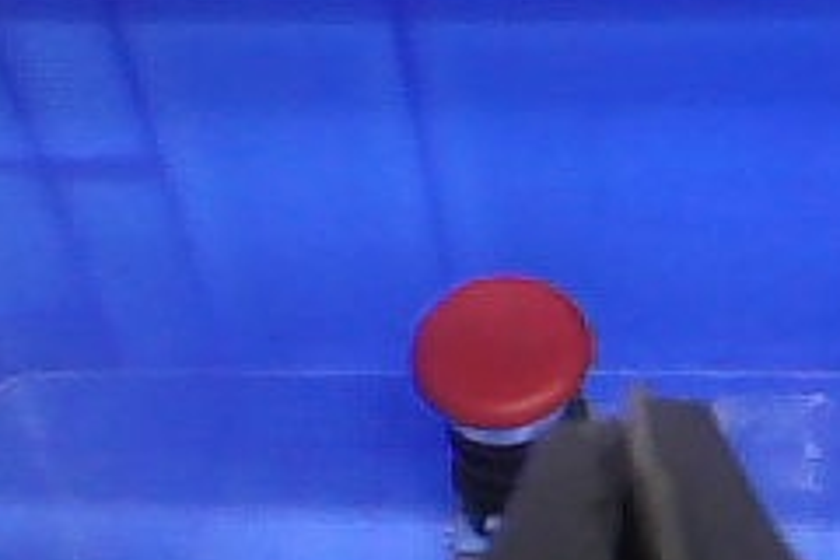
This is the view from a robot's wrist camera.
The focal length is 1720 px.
Query: What distance is the red button at (509, 348) from the camera at?
Result: About 14.5 inches
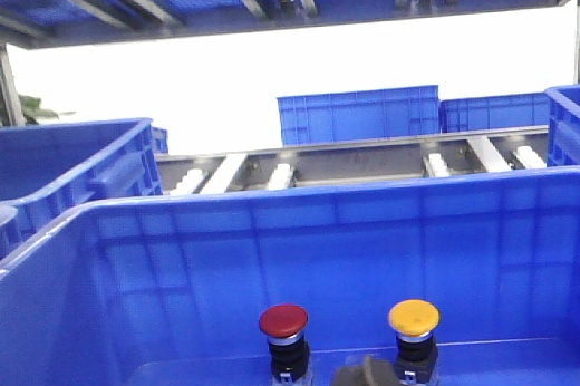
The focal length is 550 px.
Query: What distance is the yellow button at (413, 317) from the camera at?
Result: About 16.5 inches
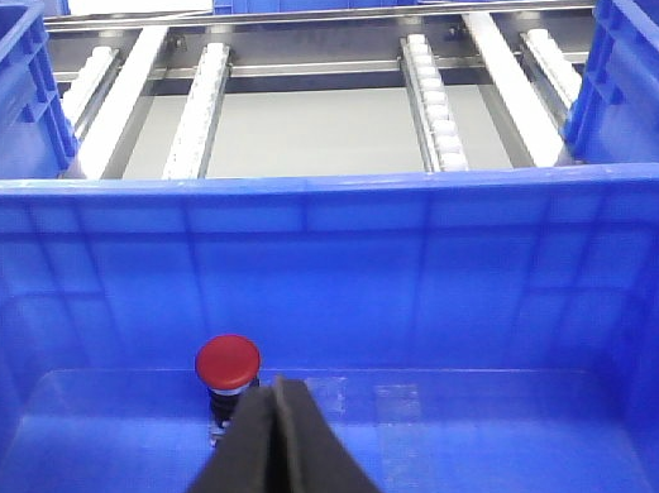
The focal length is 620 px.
Query: What distance is the red button at (229, 360) from the camera at?
Result: About 14.5 inches
